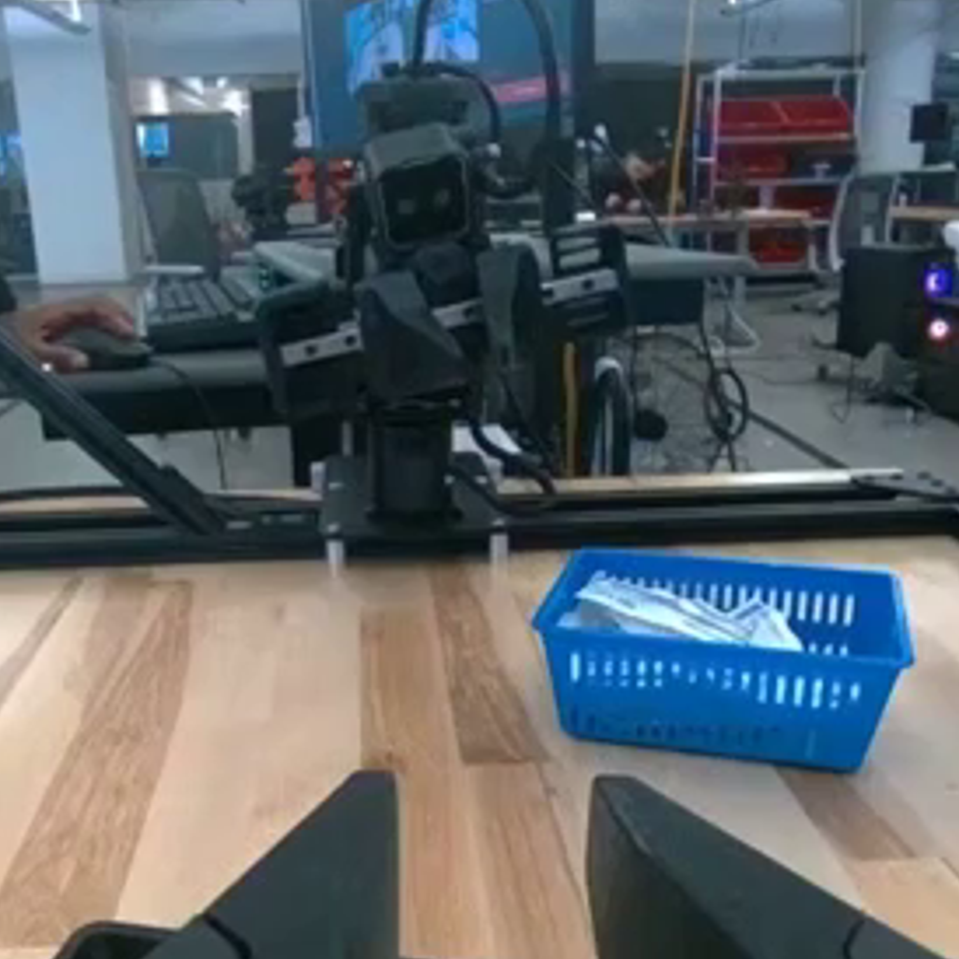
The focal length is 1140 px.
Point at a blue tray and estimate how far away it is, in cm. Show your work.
Pixel: (652, 691)
Endpoints: (545, 646), (898, 672)
Size in pixels = √((898 − 545)² + (672 − 646)²) = 354 px
Physical size ≈ 13.8 cm
Depth = focal length × physical size / size in pixels = 1140 × 13.8 / 354 = 44.4 cm
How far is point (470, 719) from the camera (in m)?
0.529
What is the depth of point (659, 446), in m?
3.084
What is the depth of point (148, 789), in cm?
47.4
